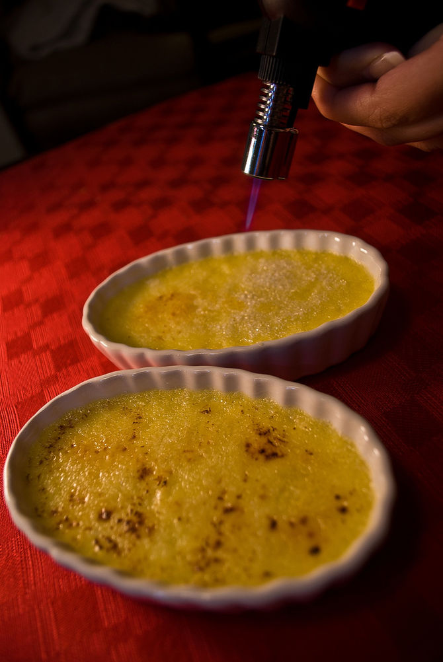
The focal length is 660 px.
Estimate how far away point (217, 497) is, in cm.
22.0
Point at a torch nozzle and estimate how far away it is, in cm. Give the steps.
Pixel: (272, 134)
Edge pixels: (264, 179), (280, 83)
Span in pixels = √((280 - 264)² + (179 - 83)²) = 97 px
Actual span ≈ 3.8 cm
Distance = focal length × actual span / span in pixels = 660 × 3.8 / 97 = 25.9 cm
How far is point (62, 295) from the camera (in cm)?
35.4
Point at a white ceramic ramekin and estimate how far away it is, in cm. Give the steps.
Pixel: (268, 351)
Edge pixels: (82, 317), (385, 301)
Span in pixels = √((385 - 82)² + (317 - 301)²) = 303 px
Actual span ≈ 12.1 cm
Distance = focal length × actual span / span in pixels = 660 × 12.1 / 303 = 26.4 cm
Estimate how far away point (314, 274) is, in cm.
30.0
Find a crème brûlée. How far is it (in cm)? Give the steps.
Pixel: (198, 485)
Edge pixels: (28, 475), (373, 499)
Span in pixels = √((373 - 28)² + (499 - 475)²) = 346 px
Actual span ≈ 11.7 cm
Distance = focal length × actual span / span in pixels = 660 × 11.7 / 346 = 22.3 cm
